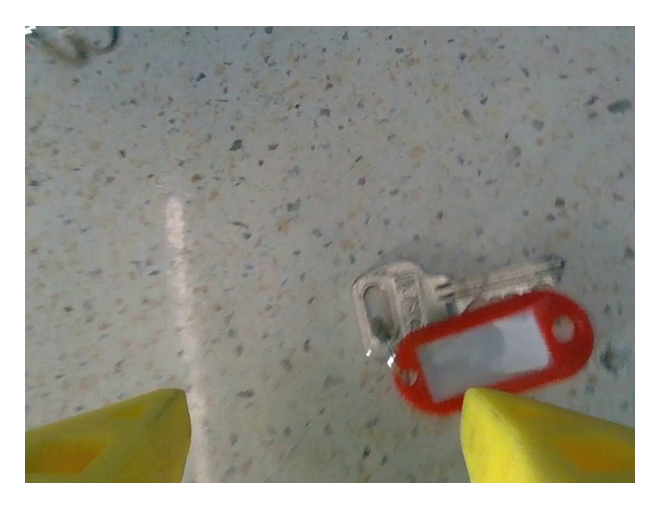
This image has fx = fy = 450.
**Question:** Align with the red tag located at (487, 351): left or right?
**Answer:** right

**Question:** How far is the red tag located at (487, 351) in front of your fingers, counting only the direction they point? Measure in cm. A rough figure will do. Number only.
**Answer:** 2

